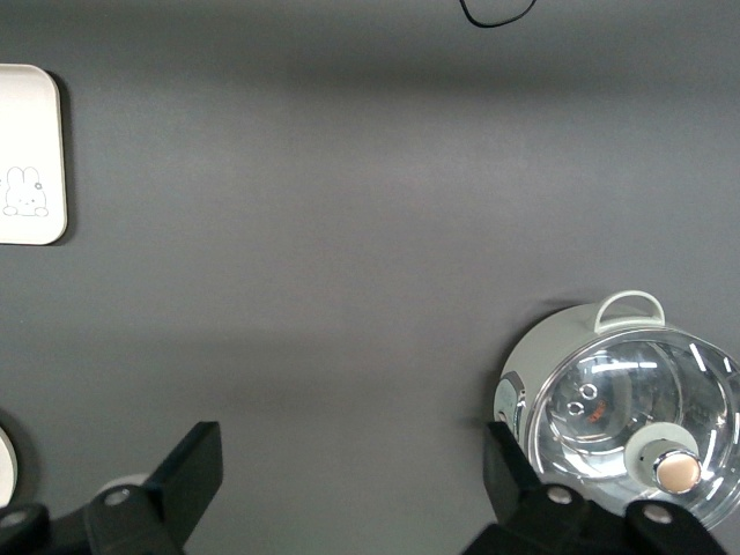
[INFO] camera range to the point at column 228, row 47: 0.54 m.
[INFO] range to the point at column 369, row 301: 0.58 m.
[INFO] the point at column 211, row 61 distance to camera: 0.55 m.
[INFO] the point at column 311, row 343 z-depth: 0.59 m.
[INFO] the point at column 152, row 248 z-depth: 0.58 m.
[INFO] the point at column 135, row 290 range from camera: 0.59 m.
[INFO] camera range to the point at column 413, row 429: 0.60 m.
